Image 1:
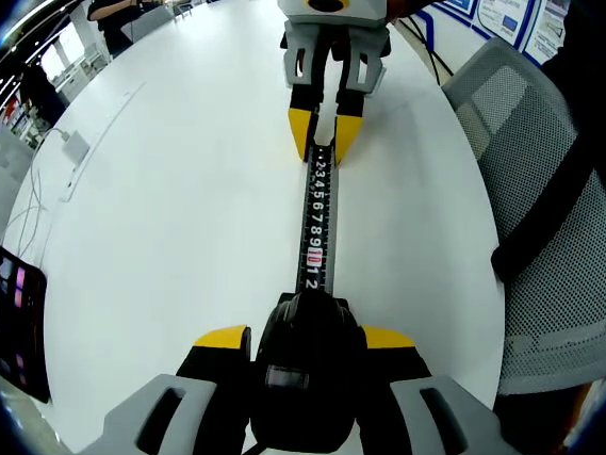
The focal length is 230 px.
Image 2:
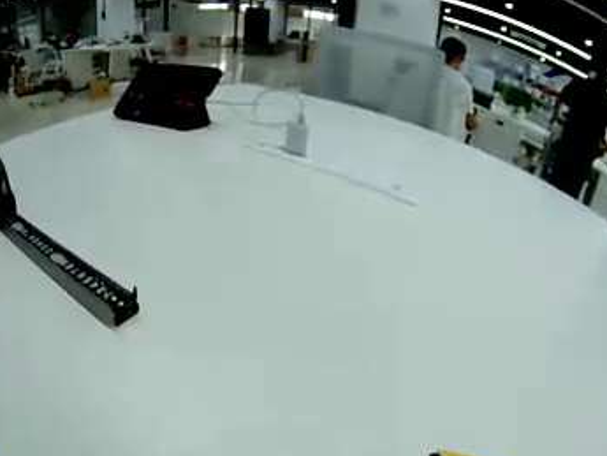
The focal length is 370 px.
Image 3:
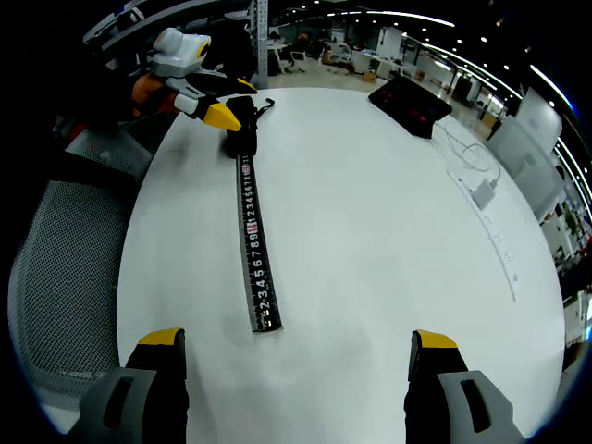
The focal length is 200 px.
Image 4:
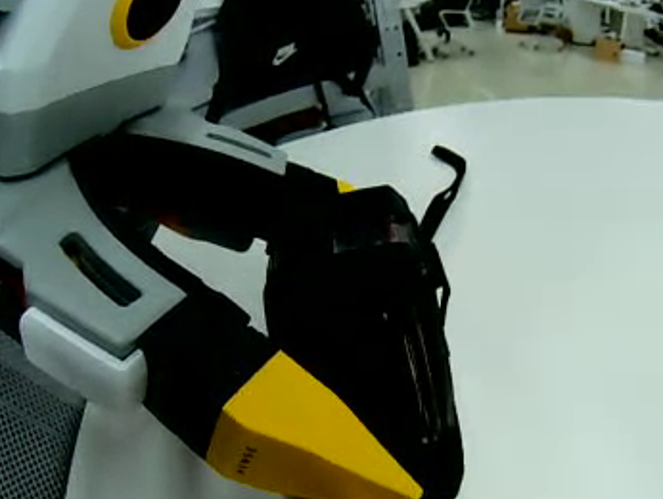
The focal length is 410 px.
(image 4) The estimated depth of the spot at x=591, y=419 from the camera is 12.2 cm.
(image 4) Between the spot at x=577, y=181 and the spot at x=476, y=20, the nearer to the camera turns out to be the spot at x=577, y=181.
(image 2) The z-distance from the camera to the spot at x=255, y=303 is 28.5 cm.
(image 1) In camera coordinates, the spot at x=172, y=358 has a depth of 14.4 cm.
